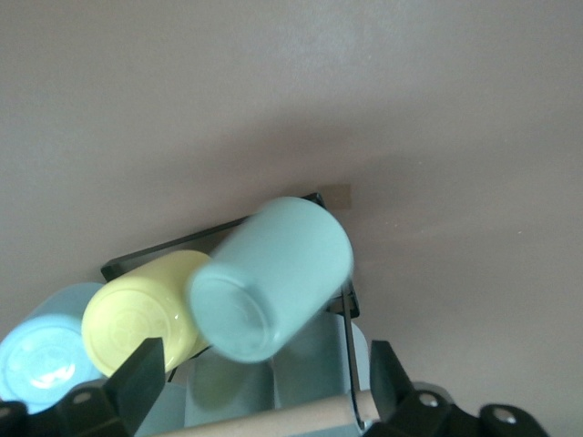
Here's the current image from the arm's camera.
Estimate the extra distance from the camera to the spot at pixel [377, 131] compared with the spot at pixel [184, 299].
=> 98 mm.
The mint cup near [269, 279] — depth?
=> 182 mm.
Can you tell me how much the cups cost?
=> No, I can't tell their price from the photo
I'd like the distance from the camera to the spot at pixel [254, 409].
=> 243 mm.
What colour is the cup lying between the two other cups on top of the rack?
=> Pale yellow
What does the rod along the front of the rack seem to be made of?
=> It looks like wood
